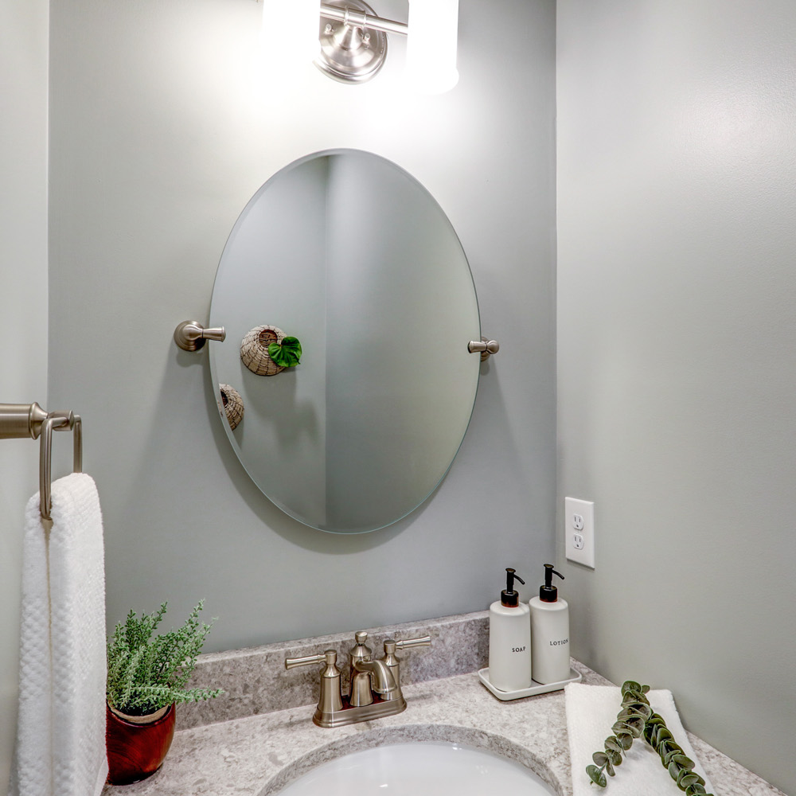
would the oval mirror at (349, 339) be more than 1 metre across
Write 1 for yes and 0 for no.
0
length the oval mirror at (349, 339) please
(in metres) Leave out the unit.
0.650
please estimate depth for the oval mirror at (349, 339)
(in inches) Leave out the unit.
47.1
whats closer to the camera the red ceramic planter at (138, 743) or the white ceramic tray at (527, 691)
red ceramic planter
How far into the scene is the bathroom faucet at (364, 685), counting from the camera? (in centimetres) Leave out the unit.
111.9
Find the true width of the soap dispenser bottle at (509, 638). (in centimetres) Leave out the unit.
6.8
